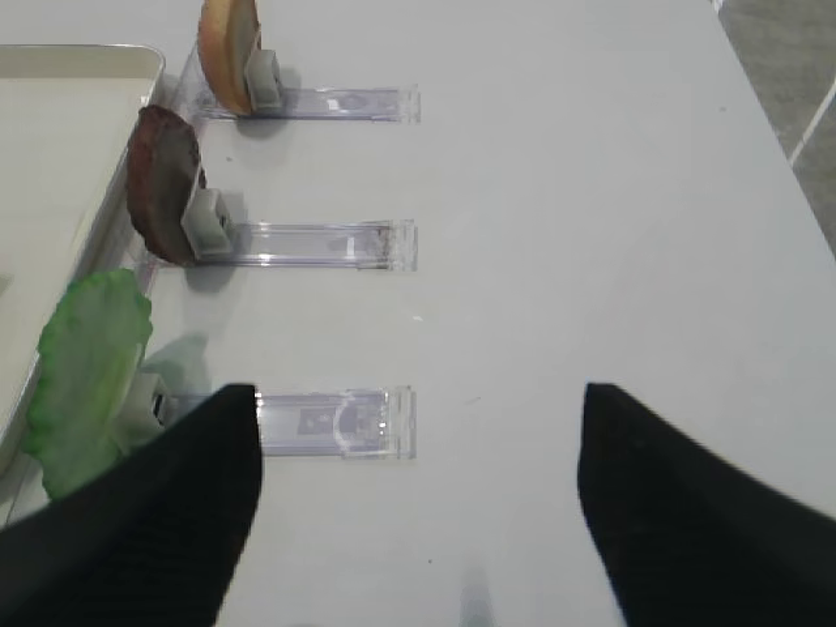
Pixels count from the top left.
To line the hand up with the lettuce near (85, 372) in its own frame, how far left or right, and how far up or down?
14.2 cm to the left, then 6.4 cm down

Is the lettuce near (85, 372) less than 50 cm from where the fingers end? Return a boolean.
True

